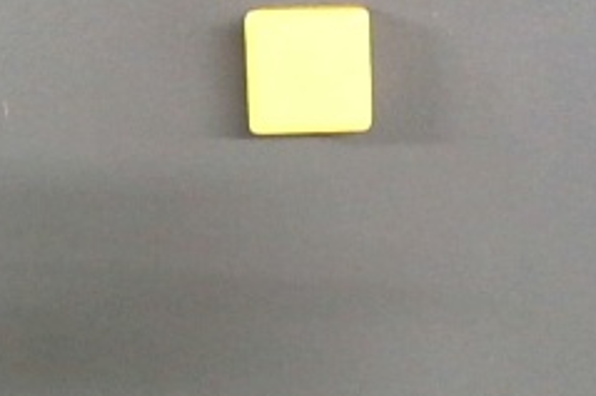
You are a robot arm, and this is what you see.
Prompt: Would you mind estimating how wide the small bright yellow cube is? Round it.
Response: approximately 5 centimetres

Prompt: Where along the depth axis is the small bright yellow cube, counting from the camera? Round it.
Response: approximately 39 centimetres

